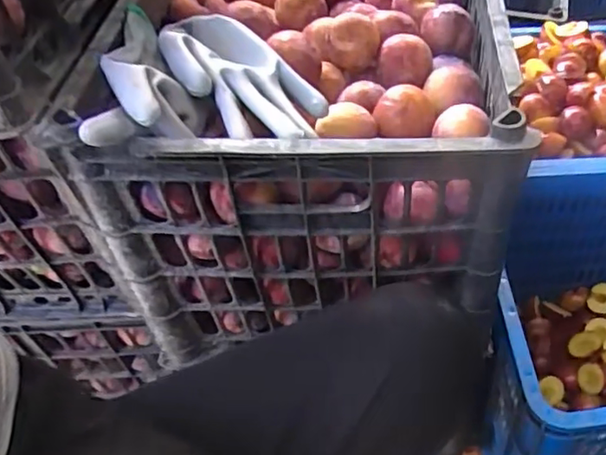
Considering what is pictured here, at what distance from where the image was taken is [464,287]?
0.522 meters

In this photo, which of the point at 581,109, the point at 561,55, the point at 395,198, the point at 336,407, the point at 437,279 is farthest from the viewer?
the point at 561,55

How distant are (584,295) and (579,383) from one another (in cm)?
18.3

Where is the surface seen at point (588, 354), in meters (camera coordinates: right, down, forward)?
(0.410, 0.182, 0.775)

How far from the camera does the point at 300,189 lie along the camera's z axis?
17.82 inches

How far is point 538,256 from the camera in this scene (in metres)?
0.848

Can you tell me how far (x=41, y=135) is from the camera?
44.1 centimetres

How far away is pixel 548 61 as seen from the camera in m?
0.867

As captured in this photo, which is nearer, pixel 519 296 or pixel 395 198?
pixel 395 198

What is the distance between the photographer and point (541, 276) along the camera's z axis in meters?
0.868

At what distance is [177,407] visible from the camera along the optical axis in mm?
410

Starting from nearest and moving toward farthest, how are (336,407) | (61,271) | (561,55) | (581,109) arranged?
(336,407), (61,271), (581,109), (561,55)

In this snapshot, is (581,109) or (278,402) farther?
(581,109)

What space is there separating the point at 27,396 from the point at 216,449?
112mm

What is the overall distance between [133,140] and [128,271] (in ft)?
0.464

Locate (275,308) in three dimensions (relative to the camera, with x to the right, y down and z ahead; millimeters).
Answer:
(-22, 77, 567)

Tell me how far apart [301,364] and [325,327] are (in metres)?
0.034

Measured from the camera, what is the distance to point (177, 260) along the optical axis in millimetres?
536

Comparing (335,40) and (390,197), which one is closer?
(390,197)

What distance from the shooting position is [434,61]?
1.911 ft

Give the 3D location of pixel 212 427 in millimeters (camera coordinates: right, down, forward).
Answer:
(-57, 133, 402)

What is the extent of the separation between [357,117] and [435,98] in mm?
75

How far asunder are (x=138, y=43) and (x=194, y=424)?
11.85 inches
